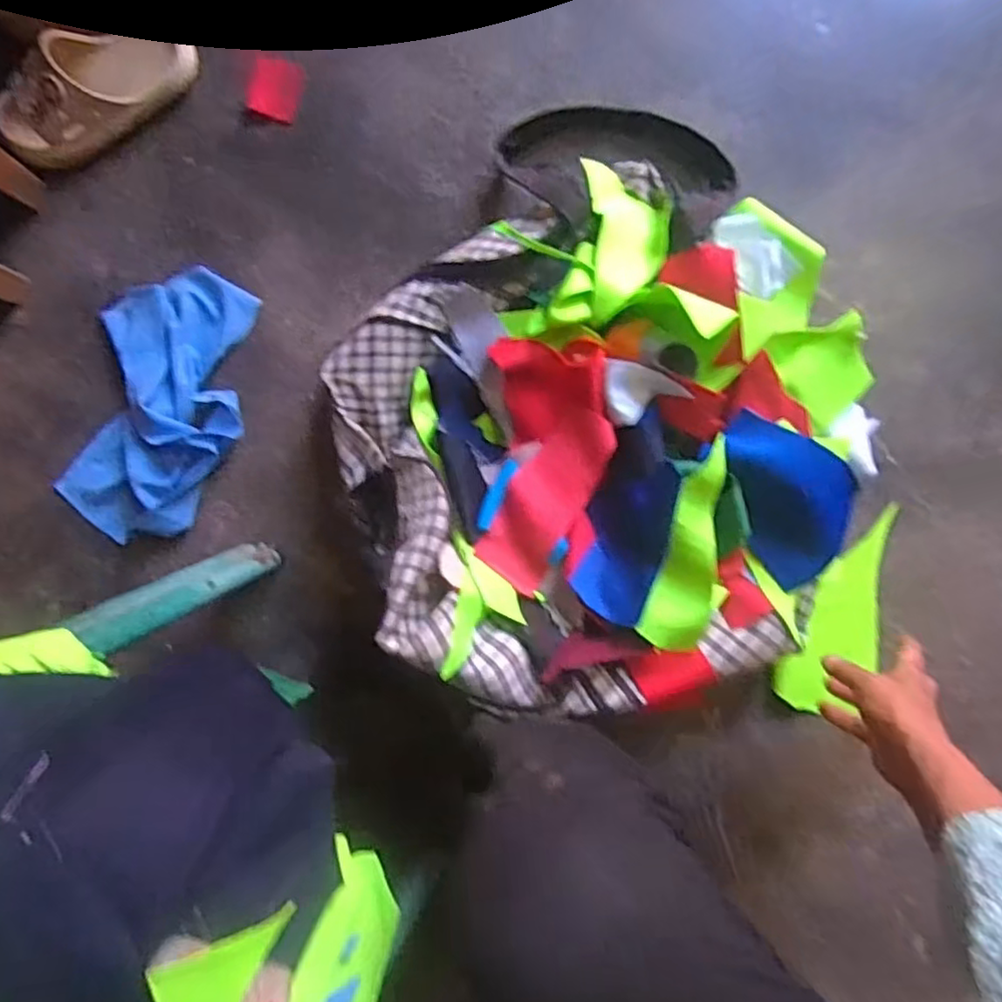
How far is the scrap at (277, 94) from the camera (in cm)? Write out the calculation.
Opposite edges: (282, 57), (265, 120)
Real size ≈ 6.8 cm
Size in the image = √((282 - 265)² + (120 - 57)²) = 65 px
Focal length ≈ 660 px
Distance = focal length × real size / size in the image = 660 × 6.8 / 65 = 69.0 cm
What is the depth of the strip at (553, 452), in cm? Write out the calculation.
Opposite edges: (544, 344), (525, 596)
Real size ≈ 22.1 cm
Size in the image = √((544 - 525)² + (596 - 344)²) = 253 px
Distance = focal length × real size / size in the image = 660 × 22.1 / 253 = 57.7 cm
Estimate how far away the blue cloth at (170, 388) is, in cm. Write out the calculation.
Opposite edges: (201, 266), (124, 545)
Real size ≈ 30.2 cm
Size in the image = √((201 - 124)² + (545 - 266)²) = 289 px
Distance = focal length × real size / size in the image = 660 × 30.2 / 289 = 69.0 cm
